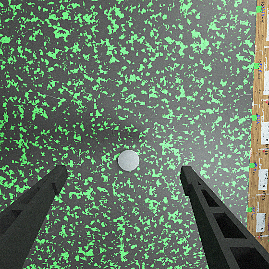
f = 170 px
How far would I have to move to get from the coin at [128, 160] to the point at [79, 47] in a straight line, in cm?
approx. 10.4 centimetres
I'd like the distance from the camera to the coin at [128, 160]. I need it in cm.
approx. 15.2 centimetres
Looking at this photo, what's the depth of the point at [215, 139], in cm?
approx. 15.3 centimetres
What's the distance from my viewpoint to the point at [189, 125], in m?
approx. 0.151 metres
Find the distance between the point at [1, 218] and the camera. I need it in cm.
approx. 7.4 centimetres
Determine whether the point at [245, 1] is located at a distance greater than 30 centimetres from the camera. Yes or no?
no
